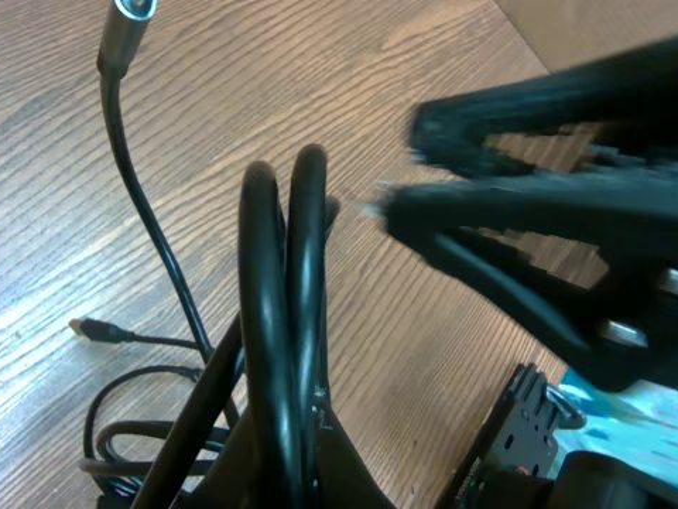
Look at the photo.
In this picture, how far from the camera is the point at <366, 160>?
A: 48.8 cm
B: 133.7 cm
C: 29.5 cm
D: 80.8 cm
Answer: A
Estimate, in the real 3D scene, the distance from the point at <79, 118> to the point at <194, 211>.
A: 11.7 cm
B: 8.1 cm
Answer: A
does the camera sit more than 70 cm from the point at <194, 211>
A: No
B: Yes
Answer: A
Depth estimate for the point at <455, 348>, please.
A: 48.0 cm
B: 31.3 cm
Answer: A
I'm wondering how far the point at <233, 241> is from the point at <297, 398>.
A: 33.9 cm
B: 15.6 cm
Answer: A
